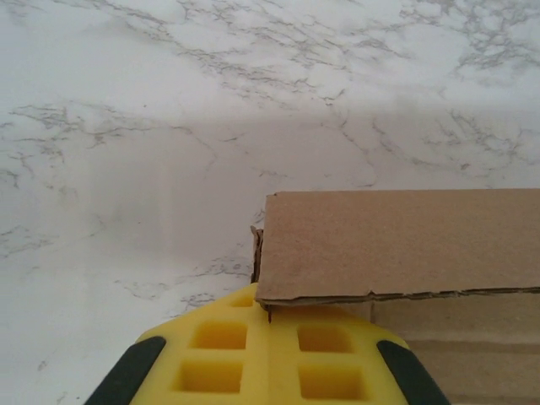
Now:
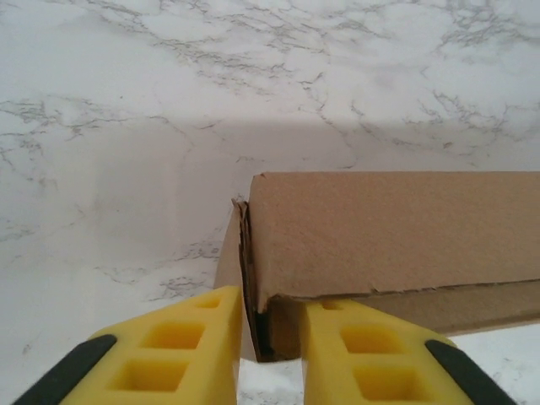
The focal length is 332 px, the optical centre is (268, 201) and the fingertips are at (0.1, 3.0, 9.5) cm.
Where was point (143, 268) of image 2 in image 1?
[163, 283]
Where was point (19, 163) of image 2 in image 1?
[40, 170]
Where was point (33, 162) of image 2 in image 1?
[54, 169]
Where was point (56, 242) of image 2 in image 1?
[75, 254]
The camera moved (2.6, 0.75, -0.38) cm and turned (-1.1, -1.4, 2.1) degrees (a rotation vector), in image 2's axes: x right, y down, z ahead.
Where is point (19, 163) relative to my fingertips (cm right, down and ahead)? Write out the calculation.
In image 1: (40, 170)
Lens distortion: small
Without the rotation = (40, 170) rotated by (1.1, 1.4, -2.1) degrees = (50, 172)
Shift in x = 50 - 19 = 31 px
Pixels from centre = 50 - 268 = -218 px
Depth = (focal length * move right - pixels from centre * move ahead) / shift = (332 * 2.6 - (-218) * (-0.38)) / 31 = (863.2 - 82.84) / 31 = 780.36 / 31 = 25.2 cm
Right of the camera: about -19.2 cm
Down from the camera: about -2.9 cm
Offset = (right, down, depth) - fingertips = (-19.2, -2.9, 25.2) - (0.1, 3.0, 9.5) = (-19.3, -5.9, 15.7) cm
Is that point where the fingertips would close? no
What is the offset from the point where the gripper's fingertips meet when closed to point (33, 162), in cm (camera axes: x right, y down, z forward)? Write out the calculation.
In image 1: (54, 169)
Lens distortion: small
Without the rotation = (54, 169) rotated by (1.1, 1.4, -2.1) degrees = (64, 171)
Shift in x = 64 - 33 = 31 px
Pixels from centre = 64 - 268 = -204 px
Depth = (focal length * move right - pixels from centre * move ahead) / shift = (332 * 2.6 - (-204) * (-0.38)) / 31 = (863.2 - 77.52) / 31 = 785.68 / 31 = 25.3 cm
Right of the camera: about -18.2 cm
Down from the camera: about -3.0 cm
Offset = (right, down, depth) - fingertips = (-18.2, -3.0, 25.3) - (0.1, 3.0, 9.5) = (-18.3, -6.0, 15.8) cm
Is that point where the fingertips would close? no
